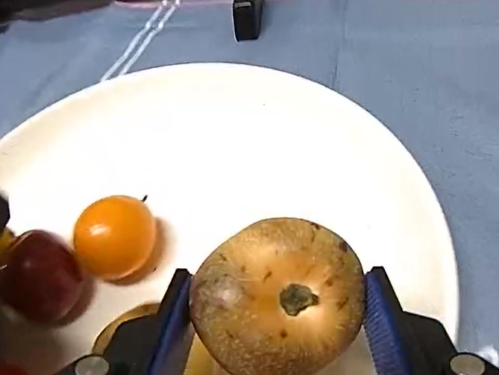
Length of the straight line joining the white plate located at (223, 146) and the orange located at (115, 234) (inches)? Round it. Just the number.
3

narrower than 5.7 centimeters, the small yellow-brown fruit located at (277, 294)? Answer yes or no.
yes

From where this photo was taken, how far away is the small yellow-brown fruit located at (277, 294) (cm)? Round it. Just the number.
10

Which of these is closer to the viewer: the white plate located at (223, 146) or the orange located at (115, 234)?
orange

